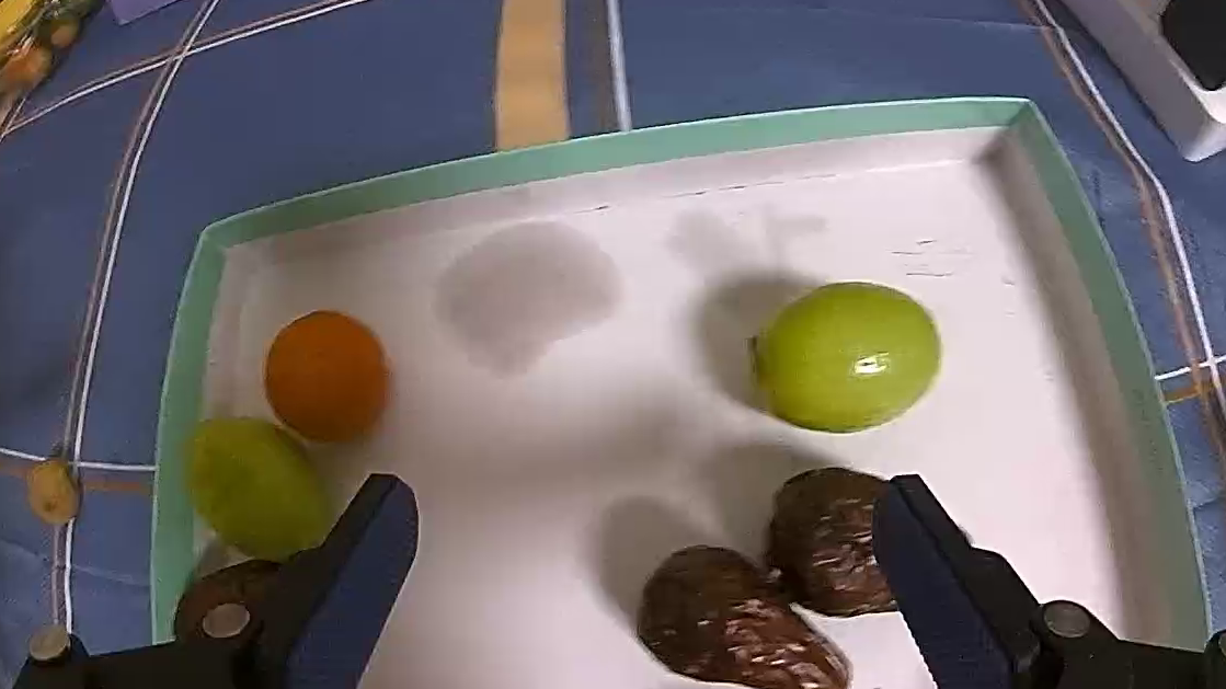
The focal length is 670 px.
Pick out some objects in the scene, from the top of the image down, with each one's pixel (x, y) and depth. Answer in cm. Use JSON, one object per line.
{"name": "green fruit", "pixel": [840, 356], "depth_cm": 15.6}
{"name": "orange fruit", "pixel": [325, 374], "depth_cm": 17.1}
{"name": "green fruit", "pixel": [249, 480], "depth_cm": 15.4}
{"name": "dark brown wrinkled fruit", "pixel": [821, 547], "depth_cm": 14.0}
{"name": "dark brown wrinkled fruit", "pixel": [244, 584], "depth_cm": 15.3}

